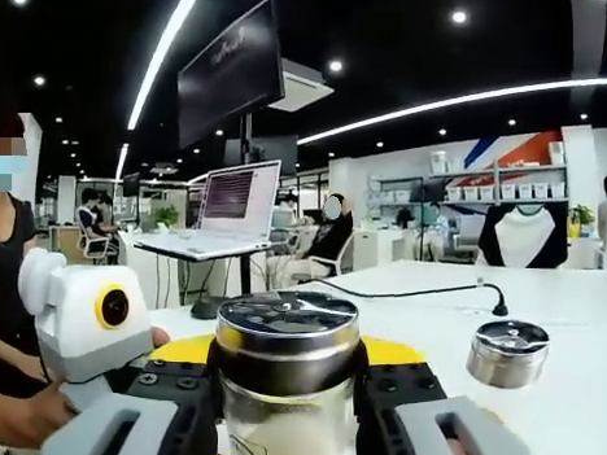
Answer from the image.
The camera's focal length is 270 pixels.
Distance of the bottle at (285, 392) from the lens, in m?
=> approximately 0.077 m
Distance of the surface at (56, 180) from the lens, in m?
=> approximately 4.243 m
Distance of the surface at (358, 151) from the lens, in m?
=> approximately 5.636 m
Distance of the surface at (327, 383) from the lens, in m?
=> approximately 0.081 m
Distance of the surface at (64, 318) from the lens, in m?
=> approximately 0.093 m
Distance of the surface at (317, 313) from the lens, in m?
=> approximately 0.096 m
